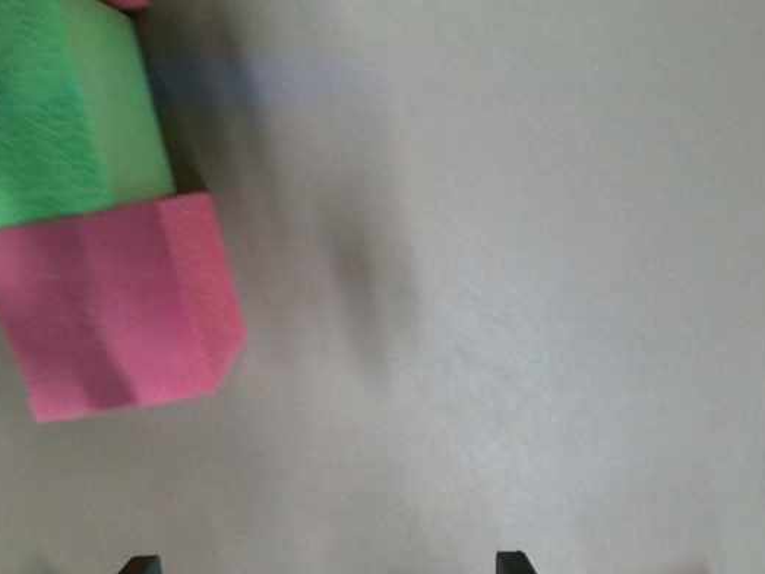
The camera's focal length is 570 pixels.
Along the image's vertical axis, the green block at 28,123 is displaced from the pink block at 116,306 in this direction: up.
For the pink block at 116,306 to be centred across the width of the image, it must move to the right.
